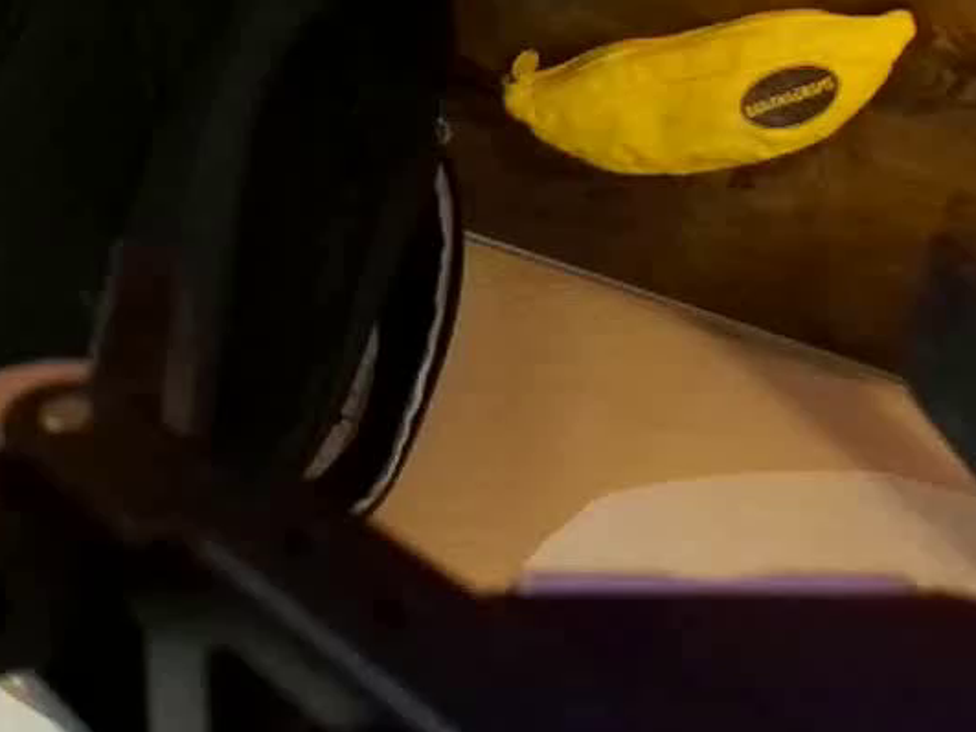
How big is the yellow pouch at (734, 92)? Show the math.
Physical size: about 19.2 cm
Edge pixels: (528, 126), (893, 66)
Size in pixels = sqrt((893 - 528)^2 + (126 - 66)^2) = 370 px
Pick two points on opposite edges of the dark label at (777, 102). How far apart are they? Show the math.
Physical size: about 5.0 cm
Edge pixels: (745, 118), (834, 74)
Size in pixels = sqrt((834 - 745)^2 + (118 - 74)^2) = 99 px
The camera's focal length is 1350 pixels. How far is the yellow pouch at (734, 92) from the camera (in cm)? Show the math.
Distance = focal length * physical size / size in pixels = 1350 * 19.2 / 370 = 70.1 cm
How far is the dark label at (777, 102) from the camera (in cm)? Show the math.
Distance = focal length * physical size / size in pixels = 1350 * 5.0 / 99 = 68.2 cm
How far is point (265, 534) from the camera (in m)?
0.092
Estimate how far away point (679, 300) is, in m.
0.867
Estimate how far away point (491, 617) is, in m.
0.084
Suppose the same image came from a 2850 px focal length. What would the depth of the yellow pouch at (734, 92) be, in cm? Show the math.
Distance = focal length * physical size / size in pixels = 2850 * 19.2 / 370 = 147.9 cm
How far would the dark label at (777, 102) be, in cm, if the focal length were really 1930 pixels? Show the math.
Distance = focal length * physical size / size in pixels = 1930 * 5.0 / 99 = 97.5 cm
